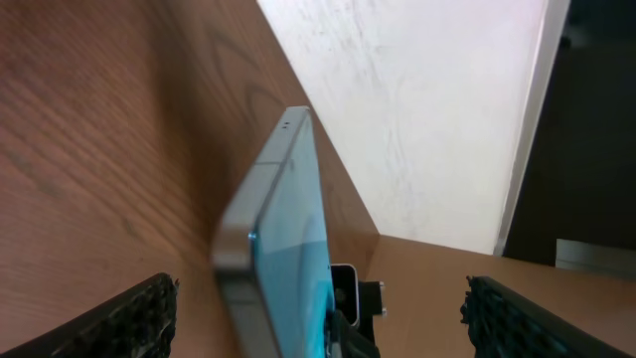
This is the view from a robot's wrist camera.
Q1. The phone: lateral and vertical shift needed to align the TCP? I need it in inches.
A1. 0.3 to the left / 1.3 up

